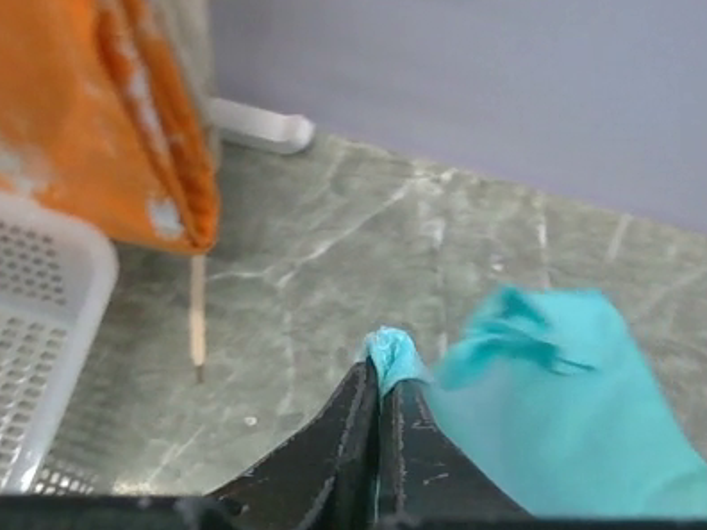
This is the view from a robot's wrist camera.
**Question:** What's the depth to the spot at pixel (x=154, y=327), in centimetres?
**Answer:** The camera is 55.3 centimetres from the spot at pixel (x=154, y=327).

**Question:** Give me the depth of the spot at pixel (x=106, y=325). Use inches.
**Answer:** I'd say 21.6 inches.

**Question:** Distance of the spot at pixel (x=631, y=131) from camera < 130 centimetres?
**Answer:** yes

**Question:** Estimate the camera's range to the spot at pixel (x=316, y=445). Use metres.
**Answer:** Estimated at 0.097 metres.

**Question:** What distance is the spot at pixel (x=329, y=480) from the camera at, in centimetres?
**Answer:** Estimated at 8.5 centimetres.

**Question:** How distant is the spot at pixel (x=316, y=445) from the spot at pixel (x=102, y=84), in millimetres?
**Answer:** 284 millimetres or so.

